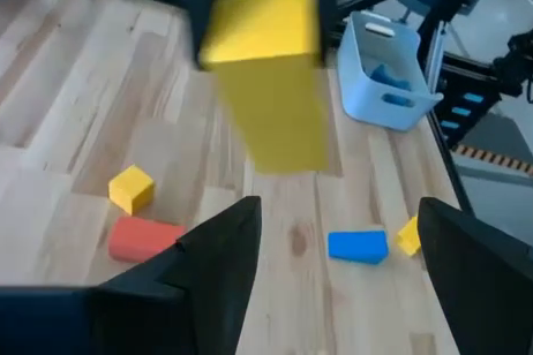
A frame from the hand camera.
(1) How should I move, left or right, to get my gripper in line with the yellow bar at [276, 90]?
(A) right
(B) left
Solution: (B)
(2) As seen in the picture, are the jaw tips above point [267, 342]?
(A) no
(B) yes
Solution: (B)
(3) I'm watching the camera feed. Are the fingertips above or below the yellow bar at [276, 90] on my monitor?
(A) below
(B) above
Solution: (A)
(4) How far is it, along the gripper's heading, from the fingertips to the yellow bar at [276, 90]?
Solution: 16 millimetres.
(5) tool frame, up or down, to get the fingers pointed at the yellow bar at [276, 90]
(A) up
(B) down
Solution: (A)
